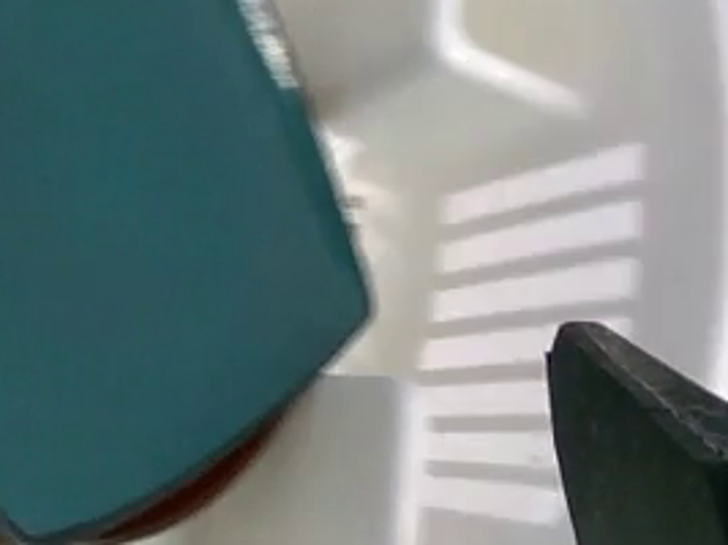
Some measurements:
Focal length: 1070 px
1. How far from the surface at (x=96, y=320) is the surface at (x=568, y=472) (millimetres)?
196
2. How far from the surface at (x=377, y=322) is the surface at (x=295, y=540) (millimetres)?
121
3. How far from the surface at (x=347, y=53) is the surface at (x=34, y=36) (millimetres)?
137
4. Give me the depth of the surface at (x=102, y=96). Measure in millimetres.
322
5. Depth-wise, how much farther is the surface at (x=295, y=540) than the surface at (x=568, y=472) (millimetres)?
216
